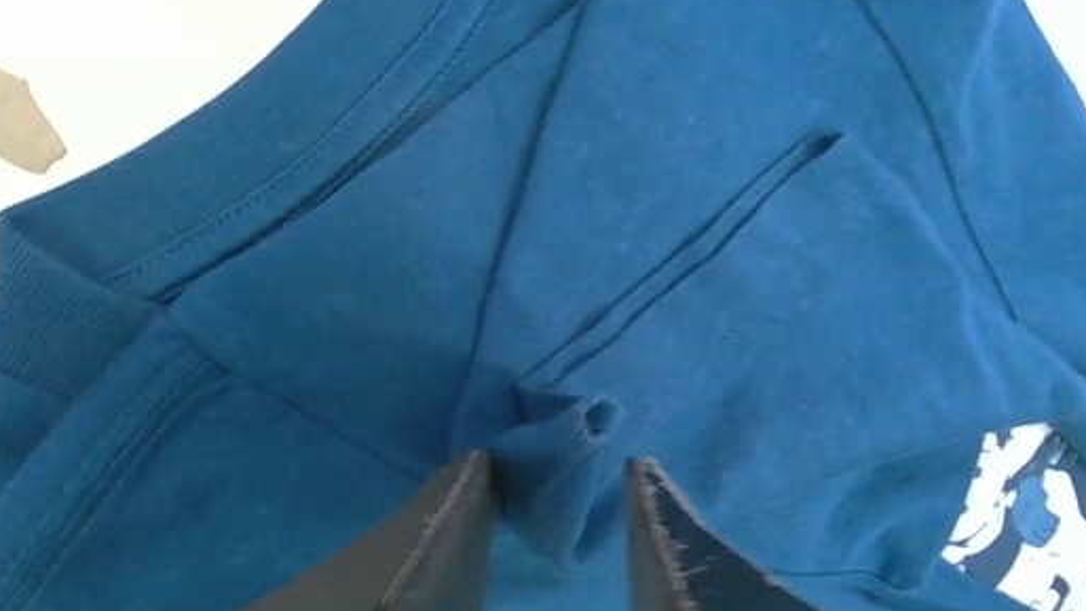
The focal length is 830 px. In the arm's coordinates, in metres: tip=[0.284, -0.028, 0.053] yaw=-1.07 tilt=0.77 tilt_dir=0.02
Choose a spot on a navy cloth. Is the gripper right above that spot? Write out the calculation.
Navy cloth: at (679, 146)
Going straight down, the gripper lands at: (520, 441)
Error right in the picture ≈ 0.048 m
Error up in the picture ≈ 0.060 m
Picture right, in the arm's axes = (cos(yaw), sin(yaw)) = (cos(-1.07), sin(-1.07)) = (0.480, -0.877)
Picture up, in the arm's axes = (-sin(yaw), cos(yaw)) = (0.877, 0.480)
Move = error right · picture right + error up · picture up = 0.048 · (0.480, -0.877) + 0.060 · (0.877, 0.480) = (0.076, -0.013) m
Target = tip + move = (0.284, -0.028) + (0.076, -0.013) = (0.360, -0.041) m
Distance to move = √(0.076² + (-0.013)²) = 0.077 m
Lined up (within 0.02 m)? 0.077 ≥ 0.02, so no
